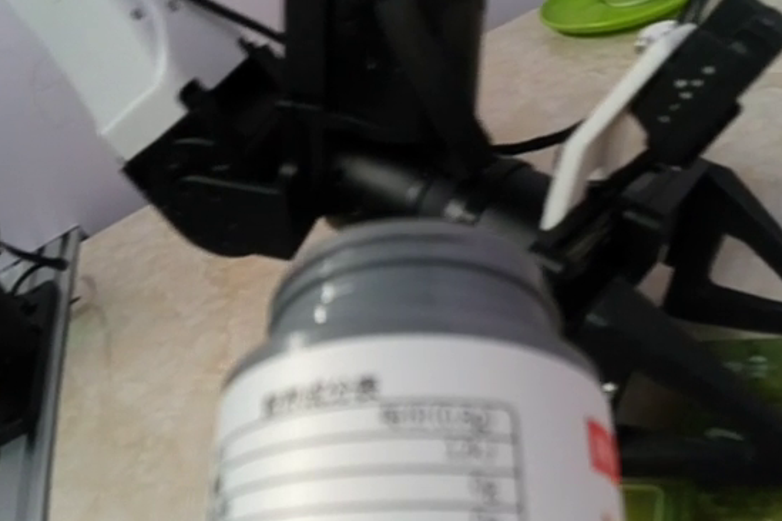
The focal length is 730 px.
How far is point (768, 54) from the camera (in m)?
0.182
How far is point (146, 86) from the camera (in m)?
0.270
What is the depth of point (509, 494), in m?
0.066
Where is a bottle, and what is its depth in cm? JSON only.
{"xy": [416, 441], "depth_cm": 6.7}
